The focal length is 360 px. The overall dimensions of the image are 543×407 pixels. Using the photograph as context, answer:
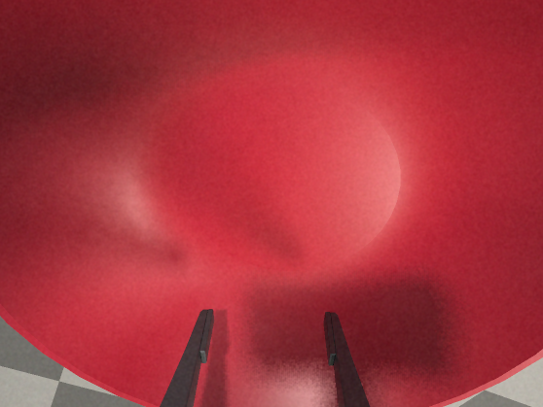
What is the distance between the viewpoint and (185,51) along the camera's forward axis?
0.293 feet

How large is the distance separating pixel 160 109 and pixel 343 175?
0.058 m

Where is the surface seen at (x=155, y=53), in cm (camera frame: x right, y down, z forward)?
(-2.8, -3.6, 8.7)

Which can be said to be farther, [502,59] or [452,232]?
[452,232]

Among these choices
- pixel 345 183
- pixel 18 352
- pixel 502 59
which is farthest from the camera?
pixel 18 352

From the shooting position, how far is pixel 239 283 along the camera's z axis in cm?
14.0

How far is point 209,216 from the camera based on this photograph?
0.406 feet

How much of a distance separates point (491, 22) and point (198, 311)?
0.125m

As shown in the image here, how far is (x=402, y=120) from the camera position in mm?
102

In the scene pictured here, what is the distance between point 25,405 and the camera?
0.676 feet

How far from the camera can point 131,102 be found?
0.316 feet

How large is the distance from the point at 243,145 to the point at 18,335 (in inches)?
5.84

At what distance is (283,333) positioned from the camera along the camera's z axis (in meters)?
0.142

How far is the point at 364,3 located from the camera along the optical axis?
79 millimetres

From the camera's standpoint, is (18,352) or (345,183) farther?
(18,352)

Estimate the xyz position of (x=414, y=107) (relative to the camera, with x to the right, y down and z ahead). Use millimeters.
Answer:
(40, -27, 99)

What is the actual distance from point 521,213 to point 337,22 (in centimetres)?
7.4

